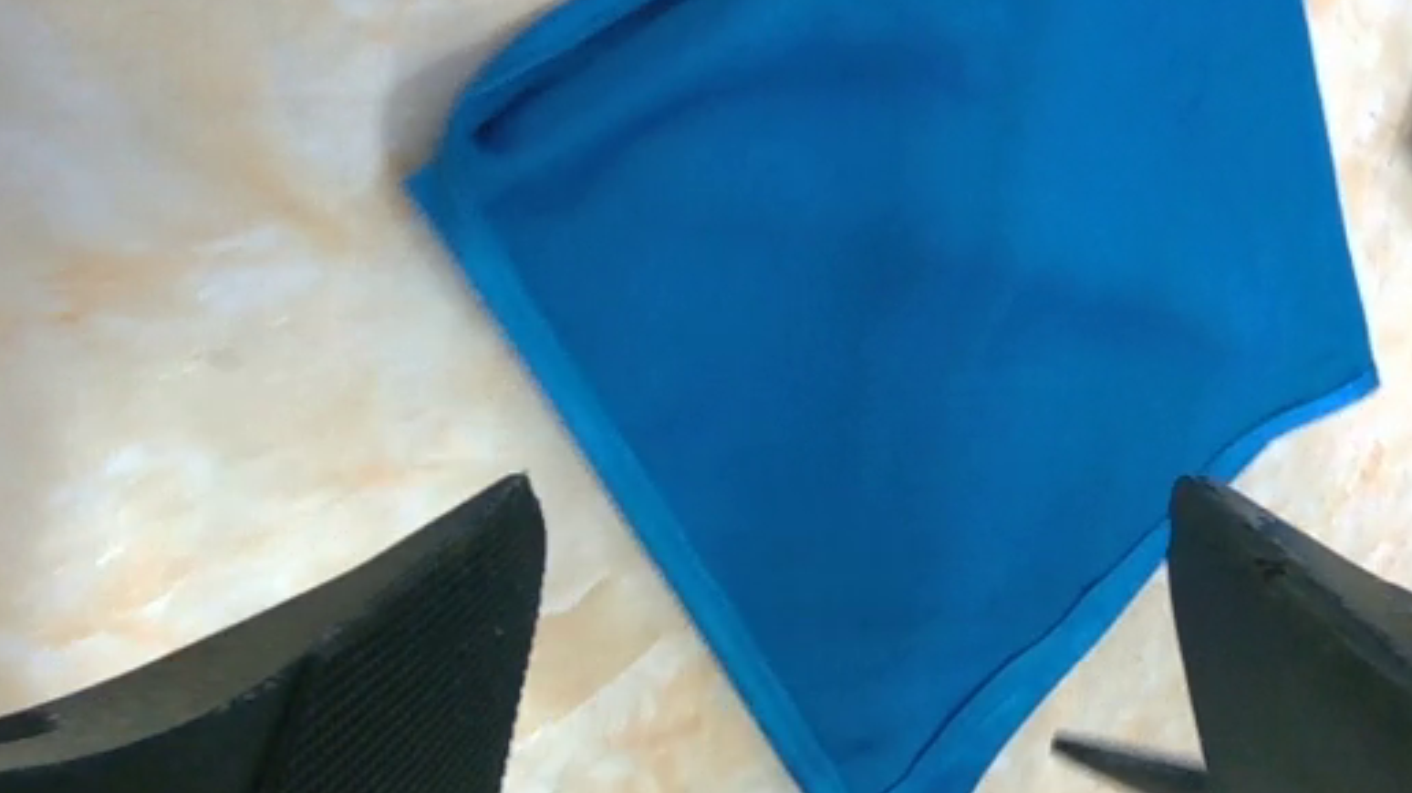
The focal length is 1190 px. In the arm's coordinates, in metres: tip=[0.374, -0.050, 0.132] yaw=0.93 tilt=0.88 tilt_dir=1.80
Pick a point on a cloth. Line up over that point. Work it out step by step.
Cloth: pixel (874, 190)
Going straight down, the gripper lands at: (511, 347)
Gap right in the image ~ 0.092 m
Gap up in the image ~ 0.026 m
Image right, in the arm's axes = (cos(yaw), sin(yaw)) = (cos(0.93), sin(0.93)) = (0.598, 0.802)
Image up, in the arm's axes = (-sin(yaw), cos(yaw)) = (-0.802, 0.598)
Move = gap right * image right + gap up * image up = 0.092 * (0.598, 0.802) + 0.026 * (-0.802, 0.598) = (0.034, 0.089) m
Target = tip + move = (0.374, -0.050) + (0.034, 0.089) = (0.408, 0.039) m
Distance to move = sqrt(0.034**2 + 0.089**2) = 0.095 m
Already lined up (within 0.02 m)? 0.095 >= 0.02, so no
